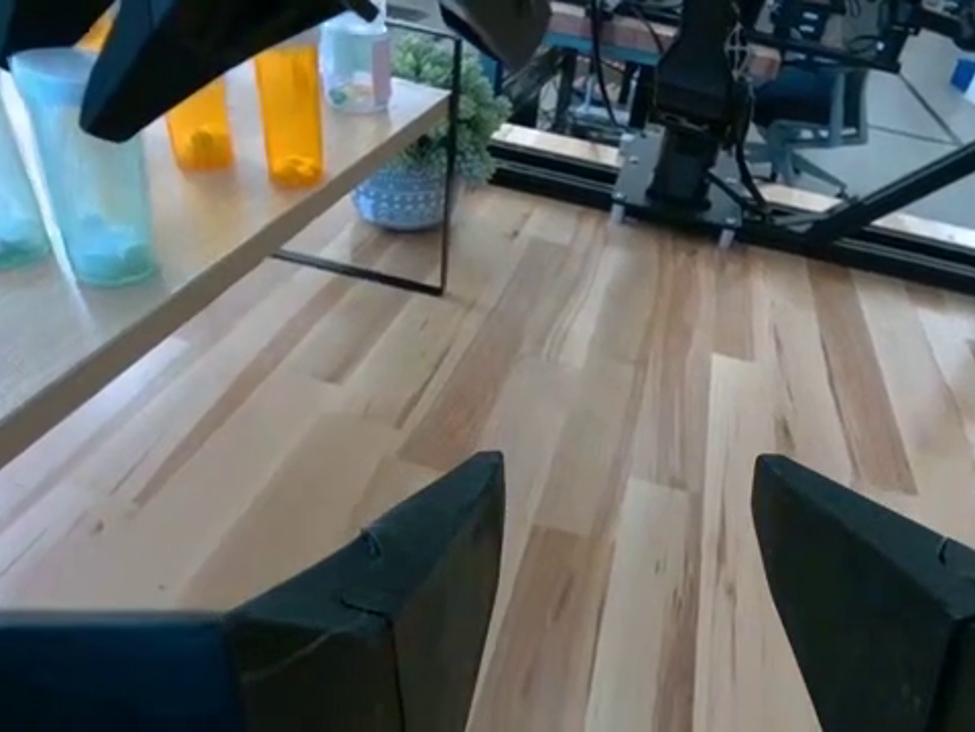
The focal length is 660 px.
From fingertips to the orange bottle at 289,62, what's the distance?
Around 0.230 metres.
Need the vertical delta between the gripper's pointing axis and the light blue bottle at 96,171 in tool coordinates.
Up: 0.046 metres.
Figure out whether the light blue bottle at 96,171 lies left or right of the hand.
Left.
Estimate how much forward motion is left before the fingertips come level with the light blue bottle at 96,171.
Around 0.097 metres.
